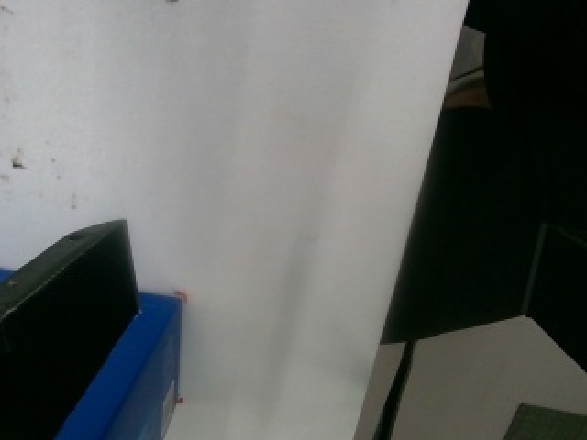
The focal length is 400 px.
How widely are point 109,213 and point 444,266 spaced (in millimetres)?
280

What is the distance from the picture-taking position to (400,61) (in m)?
0.23

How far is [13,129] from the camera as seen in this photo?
0.807 feet

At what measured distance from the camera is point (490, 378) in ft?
3.54

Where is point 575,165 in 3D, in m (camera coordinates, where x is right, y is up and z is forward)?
(0.241, 0.046, 0.341)

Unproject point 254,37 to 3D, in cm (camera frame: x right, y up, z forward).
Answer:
(-2.2, 10.4, 22.6)

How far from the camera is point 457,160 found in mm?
358

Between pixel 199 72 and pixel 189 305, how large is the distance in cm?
15.7

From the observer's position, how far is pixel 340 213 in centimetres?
25.9

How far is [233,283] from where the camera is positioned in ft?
0.91

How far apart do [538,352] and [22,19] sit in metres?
1.24

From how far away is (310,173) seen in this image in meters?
0.25

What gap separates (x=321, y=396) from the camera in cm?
30.7

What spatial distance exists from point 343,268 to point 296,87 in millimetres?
122

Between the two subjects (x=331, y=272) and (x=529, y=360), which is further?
(x=529, y=360)

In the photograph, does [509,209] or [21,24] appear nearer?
[21,24]

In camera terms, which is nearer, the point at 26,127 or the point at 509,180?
the point at 26,127

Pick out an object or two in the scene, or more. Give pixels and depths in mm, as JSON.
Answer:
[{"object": "blue carton", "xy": [134, 365], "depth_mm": 214}]
